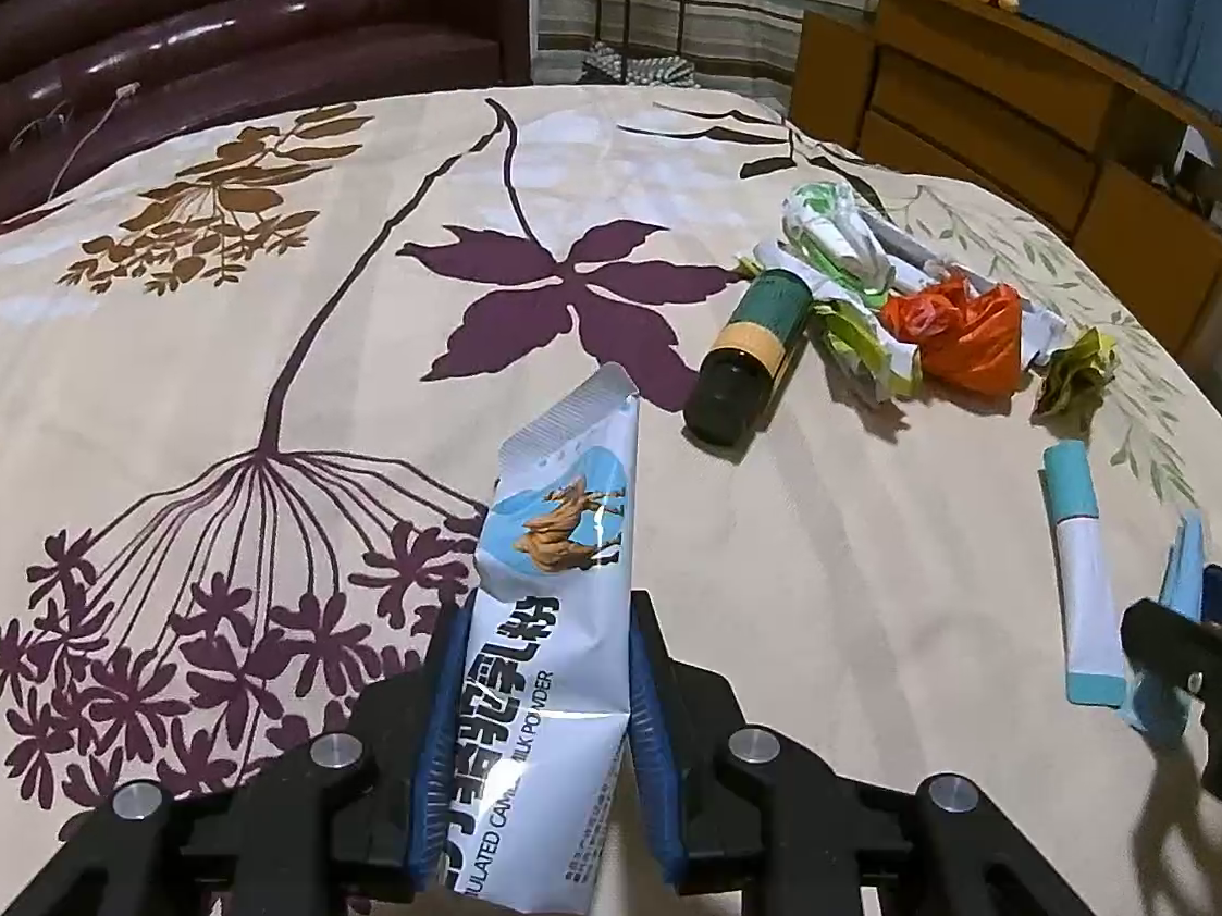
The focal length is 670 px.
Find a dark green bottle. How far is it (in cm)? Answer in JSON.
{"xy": [740, 371], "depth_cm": 18.5}
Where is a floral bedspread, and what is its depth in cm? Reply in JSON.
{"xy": [136, 474], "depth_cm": 17.3}
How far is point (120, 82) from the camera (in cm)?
135.2
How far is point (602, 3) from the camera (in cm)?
181.9
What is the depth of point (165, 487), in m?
0.169
